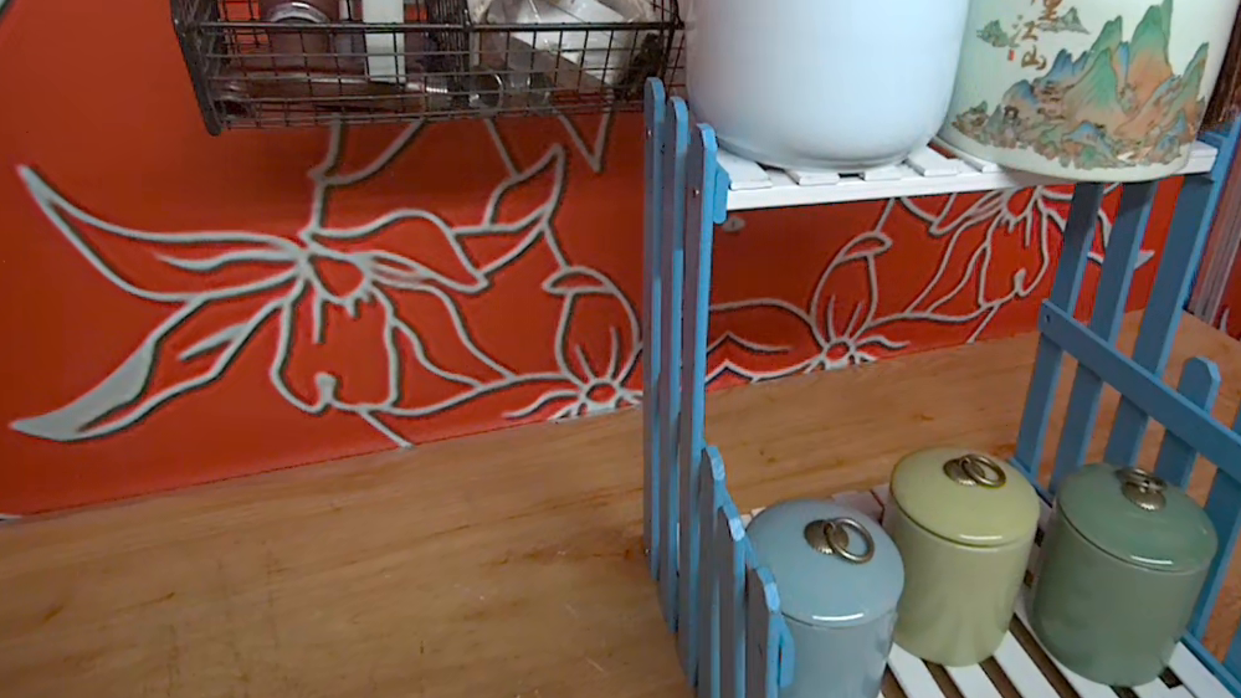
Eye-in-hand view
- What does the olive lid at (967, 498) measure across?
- about 49 millimeters
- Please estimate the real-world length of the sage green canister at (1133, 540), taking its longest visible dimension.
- about 111 millimeters
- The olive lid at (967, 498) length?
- about 77 millimeters
